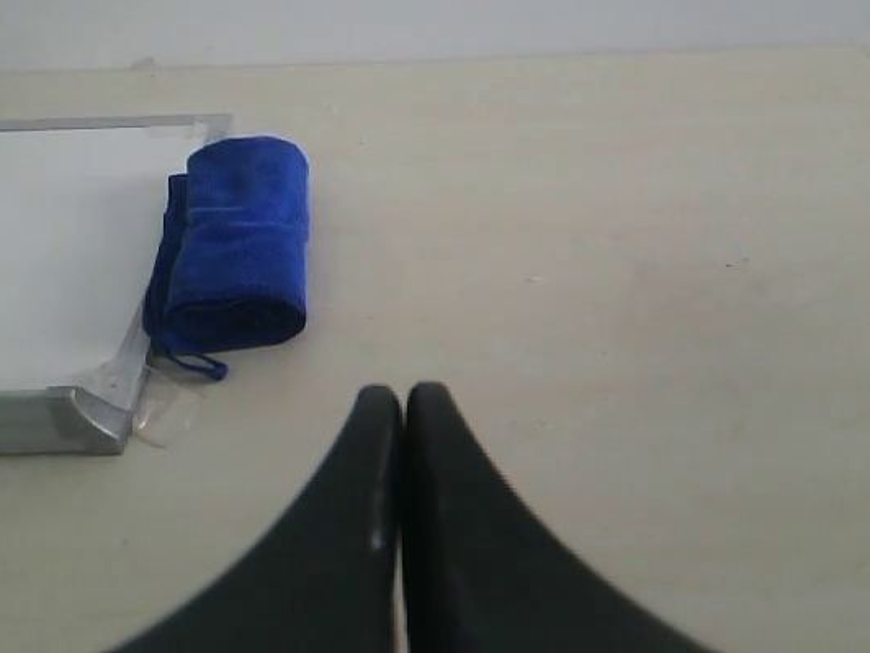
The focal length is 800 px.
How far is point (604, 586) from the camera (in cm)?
7.0
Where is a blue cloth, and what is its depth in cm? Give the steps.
Pixel: (236, 247)
Opposite edges: (158, 255), (306, 261)
Apparent size = √((306 − 158)² + (261 − 255)²) = 148 px
True size ≈ 8.0 cm
Distance from the camera = focal length × true size ÷ apparent size = 800 × 8.0 ÷ 148 = 43.2 cm
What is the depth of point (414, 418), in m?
0.10
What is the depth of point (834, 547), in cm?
29.5
